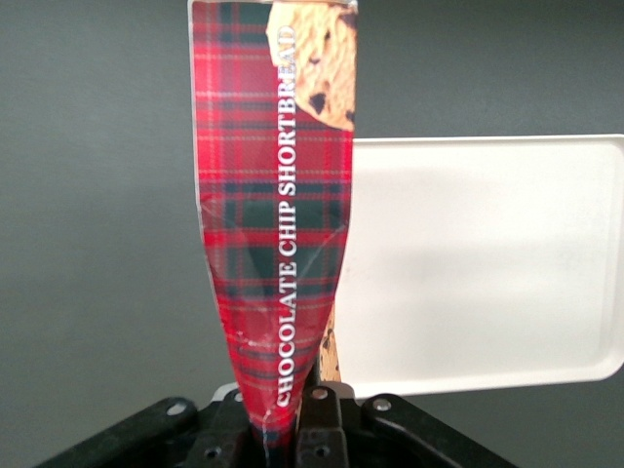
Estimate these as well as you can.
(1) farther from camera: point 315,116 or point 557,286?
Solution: Point 557,286 is farther.
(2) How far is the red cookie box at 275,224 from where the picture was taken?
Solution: Around 9.9 cm.
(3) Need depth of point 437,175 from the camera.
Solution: 38.8 cm from the camera.
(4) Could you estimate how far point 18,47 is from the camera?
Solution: About 34.1 cm.
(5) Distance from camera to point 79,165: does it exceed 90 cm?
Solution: No
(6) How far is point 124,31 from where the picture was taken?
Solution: Roughly 34.7 cm from the viewpoint.
